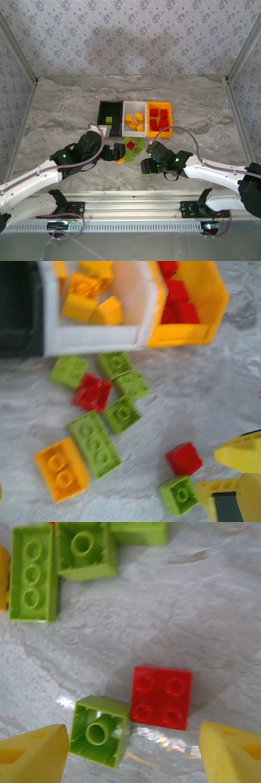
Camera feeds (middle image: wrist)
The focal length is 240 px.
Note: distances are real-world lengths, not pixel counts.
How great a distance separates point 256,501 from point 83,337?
20.6 cm

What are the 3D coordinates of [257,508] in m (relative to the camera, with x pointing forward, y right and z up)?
(0.082, 0.043, -0.040)

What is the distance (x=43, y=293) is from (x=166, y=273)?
0.762 ft

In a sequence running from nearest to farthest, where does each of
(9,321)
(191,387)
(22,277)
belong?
(22,277)
(9,321)
(191,387)

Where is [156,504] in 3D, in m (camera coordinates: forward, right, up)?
(0.265, 0.029, -0.127)

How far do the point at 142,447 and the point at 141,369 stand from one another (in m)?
0.101

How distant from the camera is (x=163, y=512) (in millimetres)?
266

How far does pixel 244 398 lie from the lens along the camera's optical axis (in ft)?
1.310

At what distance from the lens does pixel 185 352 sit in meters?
0.367

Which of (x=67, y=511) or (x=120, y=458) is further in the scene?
(x=120, y=458)

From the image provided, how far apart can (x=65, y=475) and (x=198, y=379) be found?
24.2 centimetres

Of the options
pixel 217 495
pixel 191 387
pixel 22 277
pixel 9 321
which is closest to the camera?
pixel 217 495

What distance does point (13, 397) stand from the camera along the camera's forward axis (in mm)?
228

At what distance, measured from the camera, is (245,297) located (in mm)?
507

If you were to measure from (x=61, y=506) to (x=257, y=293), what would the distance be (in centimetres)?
56.6

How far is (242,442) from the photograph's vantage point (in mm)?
259

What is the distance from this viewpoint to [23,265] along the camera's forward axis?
20.6cm

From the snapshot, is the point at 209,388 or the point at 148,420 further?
the point at 209,388

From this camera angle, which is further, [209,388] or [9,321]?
[209,388]

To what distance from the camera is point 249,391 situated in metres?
0.411

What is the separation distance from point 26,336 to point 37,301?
0.033 metres

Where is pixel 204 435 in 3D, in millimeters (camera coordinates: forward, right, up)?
(333, 102, -61)

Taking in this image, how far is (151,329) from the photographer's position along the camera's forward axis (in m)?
0.279
